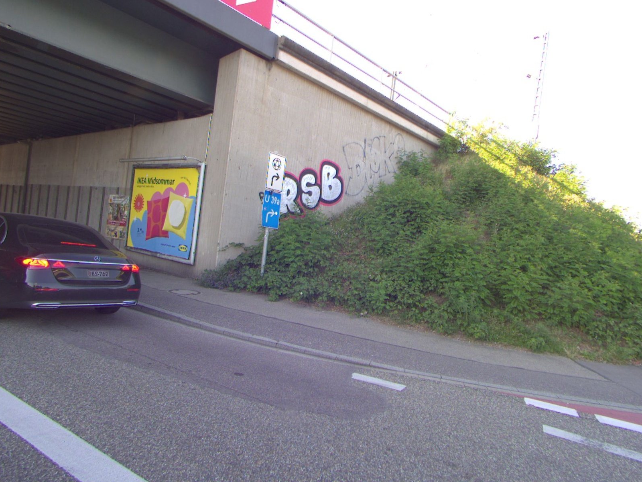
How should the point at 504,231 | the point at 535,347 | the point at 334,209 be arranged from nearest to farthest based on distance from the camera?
the point at 535,347 < the point at 504,231 < the point at 334,209

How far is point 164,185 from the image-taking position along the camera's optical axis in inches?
477

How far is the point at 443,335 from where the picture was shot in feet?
25.1

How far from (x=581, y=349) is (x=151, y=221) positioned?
1165 cm

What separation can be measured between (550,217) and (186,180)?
971 centimetres

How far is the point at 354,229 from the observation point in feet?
39.2

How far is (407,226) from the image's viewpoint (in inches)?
443

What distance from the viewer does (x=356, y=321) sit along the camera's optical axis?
25.7 feet

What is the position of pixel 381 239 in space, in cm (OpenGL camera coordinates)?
(160, 2, -1045)

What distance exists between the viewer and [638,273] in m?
9.33

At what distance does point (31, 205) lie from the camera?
19089 mm

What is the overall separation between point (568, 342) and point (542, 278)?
125 centimetres

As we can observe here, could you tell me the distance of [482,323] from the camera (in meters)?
7.76

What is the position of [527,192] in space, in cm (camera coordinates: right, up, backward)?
(640, 145, -1229)

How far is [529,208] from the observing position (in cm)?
1071

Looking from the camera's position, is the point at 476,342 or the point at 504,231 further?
the point at 504,231

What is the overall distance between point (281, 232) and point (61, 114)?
10.8 m

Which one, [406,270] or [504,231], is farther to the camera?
[504,231]

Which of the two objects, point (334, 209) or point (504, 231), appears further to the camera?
point (334, 209)

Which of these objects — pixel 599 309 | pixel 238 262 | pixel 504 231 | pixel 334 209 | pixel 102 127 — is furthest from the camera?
pixel 102 127

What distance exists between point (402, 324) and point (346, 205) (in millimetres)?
6575

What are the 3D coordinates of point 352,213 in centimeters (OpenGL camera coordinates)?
(108, 90, -1337)

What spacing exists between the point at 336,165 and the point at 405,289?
6.01 metres
